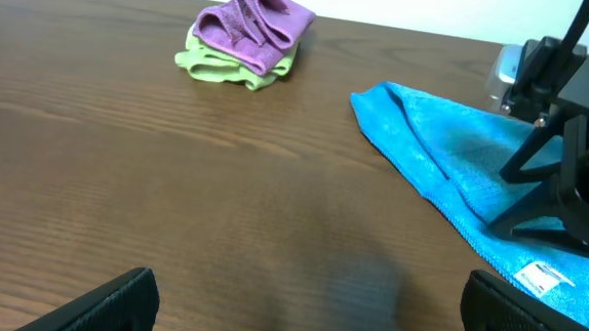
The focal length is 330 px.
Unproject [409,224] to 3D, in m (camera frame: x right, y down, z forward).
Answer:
(0.096, 0.050, 0.274)

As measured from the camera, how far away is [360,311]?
22.1cm

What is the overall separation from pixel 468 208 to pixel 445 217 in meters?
0.022

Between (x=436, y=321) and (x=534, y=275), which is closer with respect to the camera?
(x=436, y=321)

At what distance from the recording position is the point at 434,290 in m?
0.234

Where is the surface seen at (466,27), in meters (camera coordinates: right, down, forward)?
(0.293, -0.236, 0.556)

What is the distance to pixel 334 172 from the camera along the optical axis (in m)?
0.310

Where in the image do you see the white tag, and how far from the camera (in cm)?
(543, 277), 24.0 cm

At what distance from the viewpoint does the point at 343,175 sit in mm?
308

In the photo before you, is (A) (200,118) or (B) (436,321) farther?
(A) (200,118)

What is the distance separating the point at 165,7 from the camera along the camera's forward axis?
1.774 feet

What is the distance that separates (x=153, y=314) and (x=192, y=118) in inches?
11.00

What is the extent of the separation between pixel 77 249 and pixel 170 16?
0.401 meters

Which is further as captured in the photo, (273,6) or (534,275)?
(273,6)

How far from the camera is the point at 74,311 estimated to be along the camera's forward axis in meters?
0.068

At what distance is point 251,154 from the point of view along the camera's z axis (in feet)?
1.050

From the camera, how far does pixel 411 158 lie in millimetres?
320

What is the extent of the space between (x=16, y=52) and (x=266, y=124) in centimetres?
33.0
